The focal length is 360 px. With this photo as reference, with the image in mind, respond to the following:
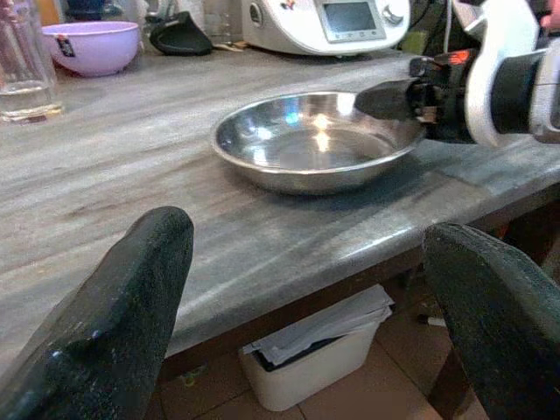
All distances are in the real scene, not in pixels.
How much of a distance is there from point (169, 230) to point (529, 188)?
0.261 metres

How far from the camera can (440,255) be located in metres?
0.093

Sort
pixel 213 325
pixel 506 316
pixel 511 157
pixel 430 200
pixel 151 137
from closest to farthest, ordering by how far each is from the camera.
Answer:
pixel 506 316
pixel 213 325
pixel 430 200
pixel 511 157
pixel 151 137

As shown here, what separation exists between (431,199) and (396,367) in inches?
31.49

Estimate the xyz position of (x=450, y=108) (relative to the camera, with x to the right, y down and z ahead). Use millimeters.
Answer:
(110, -69, 238)

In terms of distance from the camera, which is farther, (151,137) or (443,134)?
(151,137)

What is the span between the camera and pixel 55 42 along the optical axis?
47.4 cm

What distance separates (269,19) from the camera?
0.563 meters

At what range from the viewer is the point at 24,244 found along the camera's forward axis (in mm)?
204

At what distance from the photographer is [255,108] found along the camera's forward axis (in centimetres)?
30.7

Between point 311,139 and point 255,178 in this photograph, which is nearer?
point 255,178

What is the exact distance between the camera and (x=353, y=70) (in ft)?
1.699

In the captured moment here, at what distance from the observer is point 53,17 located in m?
0.555

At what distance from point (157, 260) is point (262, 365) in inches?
25.98

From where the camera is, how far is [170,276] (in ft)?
0.270

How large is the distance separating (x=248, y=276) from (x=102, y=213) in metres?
0.115

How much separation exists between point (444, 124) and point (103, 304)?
246 millimetres

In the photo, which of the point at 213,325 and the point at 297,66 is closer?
the point at 213,325

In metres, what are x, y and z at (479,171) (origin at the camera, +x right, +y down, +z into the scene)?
(0.142, -0.029, 0.260)

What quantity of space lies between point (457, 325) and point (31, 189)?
288mm

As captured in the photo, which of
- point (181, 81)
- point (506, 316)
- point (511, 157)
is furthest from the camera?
point (181, 81)

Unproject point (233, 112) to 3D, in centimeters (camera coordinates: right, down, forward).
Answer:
(-4.3, -8.2, 29.5)

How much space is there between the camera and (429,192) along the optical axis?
0.786 feet
